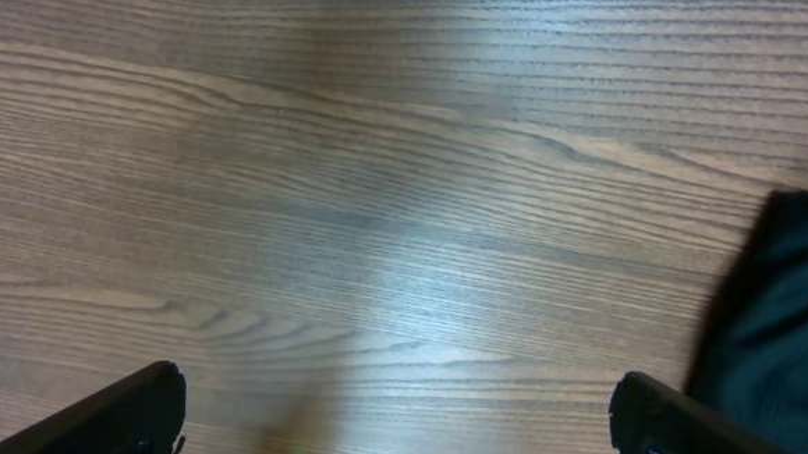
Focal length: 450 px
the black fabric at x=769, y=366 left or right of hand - right
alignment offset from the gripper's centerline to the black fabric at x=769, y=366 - right: 229 mm, down: 128 mm
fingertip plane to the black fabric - 142 mm
